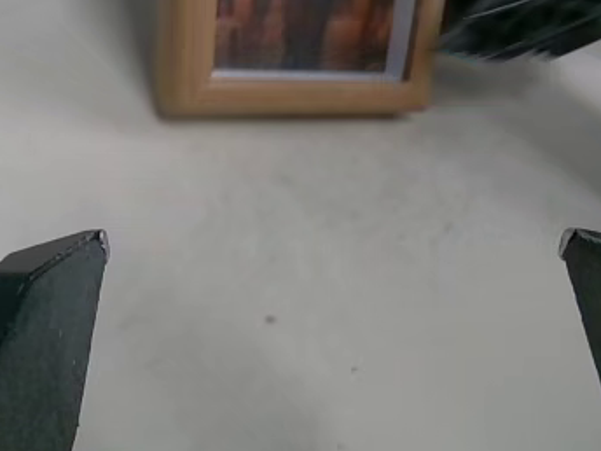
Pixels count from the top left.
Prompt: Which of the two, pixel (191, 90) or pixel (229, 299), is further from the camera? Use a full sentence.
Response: Checking pixel (191, 90) against pixel (229, 299), the farther from the camera turns out to be pixel (191, 90).

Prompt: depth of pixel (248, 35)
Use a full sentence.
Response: From the lens, pixel (248, 35) is about 262 millimeters away.

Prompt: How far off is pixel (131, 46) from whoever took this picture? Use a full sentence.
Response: Pixel (131, 46) has a depth from the camera of 289 millimeters.

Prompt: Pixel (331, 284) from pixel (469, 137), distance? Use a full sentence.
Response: Taking depth into account, pixel (331, 284) and pixel (469, 137) are 119 millimeters apart.

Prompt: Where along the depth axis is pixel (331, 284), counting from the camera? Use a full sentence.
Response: Pixel (331, 284) lies at roughly 227 millimeters from the camera.

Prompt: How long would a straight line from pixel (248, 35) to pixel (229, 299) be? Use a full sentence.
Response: Measured point to point, pixel (248, 35) and pixel (229, 299) are 108 millimeters apart.

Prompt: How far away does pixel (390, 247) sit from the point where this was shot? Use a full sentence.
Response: From the look of it, pixel (390, 247) is 247 millimeters from the camera.

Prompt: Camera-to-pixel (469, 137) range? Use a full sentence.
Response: Pixel (469, 137) sits 308 millimeters from the camera.

